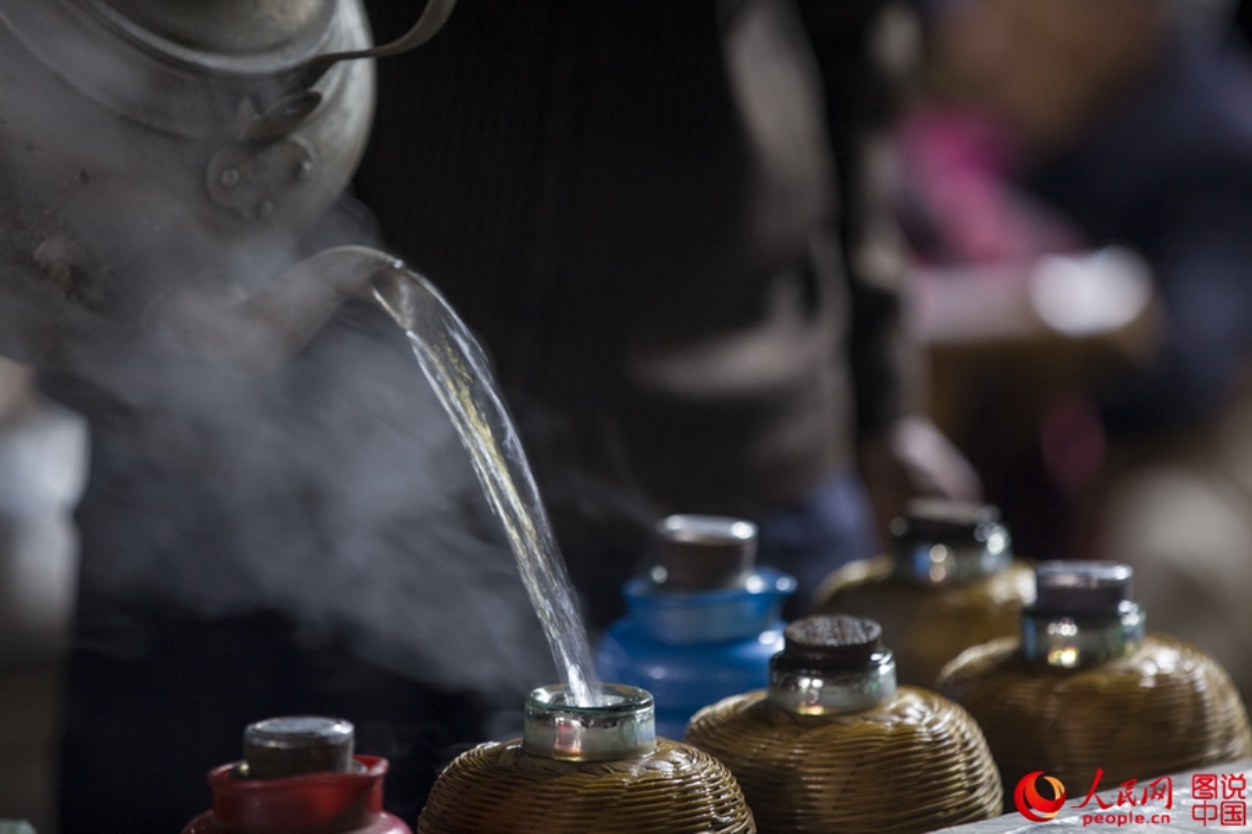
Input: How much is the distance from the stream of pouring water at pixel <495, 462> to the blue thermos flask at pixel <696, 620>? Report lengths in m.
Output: Approx. 0.179 meters.
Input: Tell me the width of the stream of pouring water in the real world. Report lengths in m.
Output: Approx. 0.021 meters.
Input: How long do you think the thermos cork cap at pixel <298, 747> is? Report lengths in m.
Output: Approx. 0.041 meters.
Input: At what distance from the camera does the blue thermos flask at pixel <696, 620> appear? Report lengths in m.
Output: Approx. 1.096 meters.
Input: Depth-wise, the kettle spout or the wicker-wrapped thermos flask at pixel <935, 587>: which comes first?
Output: The kettle spout.
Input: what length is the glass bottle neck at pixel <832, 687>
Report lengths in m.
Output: Approx. 0.054 meters.
